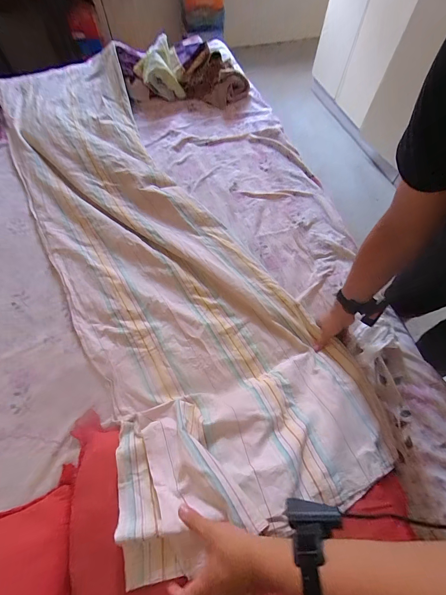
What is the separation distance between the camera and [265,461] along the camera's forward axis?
470 mm

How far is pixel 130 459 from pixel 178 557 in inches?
6.38

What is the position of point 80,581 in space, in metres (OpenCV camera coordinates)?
(-0.231, 0.462, 0.423)

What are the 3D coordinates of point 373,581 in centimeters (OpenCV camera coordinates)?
(14.4, 27.1, 24.8)

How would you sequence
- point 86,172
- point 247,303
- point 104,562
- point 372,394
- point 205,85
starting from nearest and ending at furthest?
point 104,562 → point 372,394 → point 247,303 → point 86,172 → point 205,85

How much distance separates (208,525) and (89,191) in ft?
3.03

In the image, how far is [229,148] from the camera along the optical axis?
94.0 cm

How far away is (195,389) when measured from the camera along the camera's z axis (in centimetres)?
62.9

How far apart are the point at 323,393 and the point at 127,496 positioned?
42.8 cm

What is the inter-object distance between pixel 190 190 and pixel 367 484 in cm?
90.1

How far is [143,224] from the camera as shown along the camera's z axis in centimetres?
80.9

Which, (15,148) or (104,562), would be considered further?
(15,148)

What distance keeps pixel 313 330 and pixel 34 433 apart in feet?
2.33

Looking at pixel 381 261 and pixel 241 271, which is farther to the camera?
pixel 241 271

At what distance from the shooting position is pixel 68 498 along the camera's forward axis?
20.59 inches

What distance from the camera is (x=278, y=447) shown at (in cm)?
49.3

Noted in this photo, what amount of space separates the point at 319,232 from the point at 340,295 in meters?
0.29

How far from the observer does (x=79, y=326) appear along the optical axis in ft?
2.30

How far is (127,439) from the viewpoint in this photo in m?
0.53

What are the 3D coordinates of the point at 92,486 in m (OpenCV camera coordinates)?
(-0.248, 0.358, 0.493)

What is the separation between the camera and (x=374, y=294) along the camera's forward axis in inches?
21.92

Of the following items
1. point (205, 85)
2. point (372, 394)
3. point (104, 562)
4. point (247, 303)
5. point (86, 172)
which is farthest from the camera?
point (205, 85)

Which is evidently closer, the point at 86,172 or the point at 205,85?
the point at 86,172
